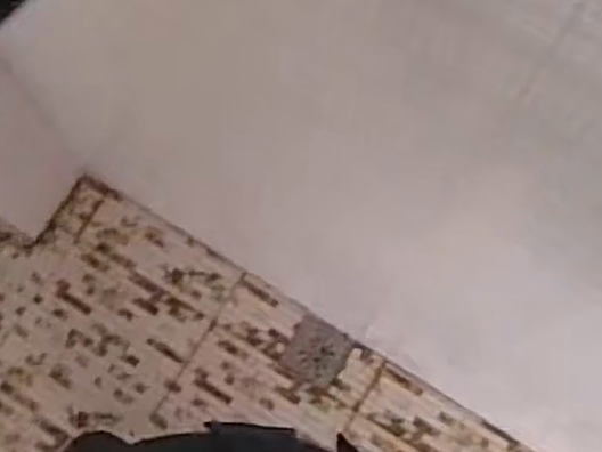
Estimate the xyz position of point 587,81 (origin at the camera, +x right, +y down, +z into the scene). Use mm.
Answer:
(140, -70, 420)

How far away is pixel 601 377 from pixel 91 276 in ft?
2.881

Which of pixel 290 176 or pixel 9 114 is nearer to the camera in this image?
pixel 9 114

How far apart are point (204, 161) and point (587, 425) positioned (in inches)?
30.82

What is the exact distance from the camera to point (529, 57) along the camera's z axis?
42.5 cm

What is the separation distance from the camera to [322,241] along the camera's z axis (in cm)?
150.9

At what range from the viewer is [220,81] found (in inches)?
57.55

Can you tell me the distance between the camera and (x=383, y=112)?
1451 millimetres

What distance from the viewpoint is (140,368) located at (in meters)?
1.485

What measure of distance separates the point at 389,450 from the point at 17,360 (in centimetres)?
66.0

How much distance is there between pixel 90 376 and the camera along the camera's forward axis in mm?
1477

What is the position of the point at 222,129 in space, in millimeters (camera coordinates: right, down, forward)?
(-136, -168, 1486)

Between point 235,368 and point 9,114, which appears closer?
point 9,114

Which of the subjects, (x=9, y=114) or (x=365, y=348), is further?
(x=365, y=348)

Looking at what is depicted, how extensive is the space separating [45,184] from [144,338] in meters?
0.323

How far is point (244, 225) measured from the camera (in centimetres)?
151.8

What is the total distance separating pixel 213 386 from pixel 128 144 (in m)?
0.452

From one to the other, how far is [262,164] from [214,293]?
244 millimetres

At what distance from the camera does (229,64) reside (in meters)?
1.453

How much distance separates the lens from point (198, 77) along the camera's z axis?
145.9 cm

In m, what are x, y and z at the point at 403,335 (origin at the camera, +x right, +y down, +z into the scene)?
(0.179, 0.191, 1.504)
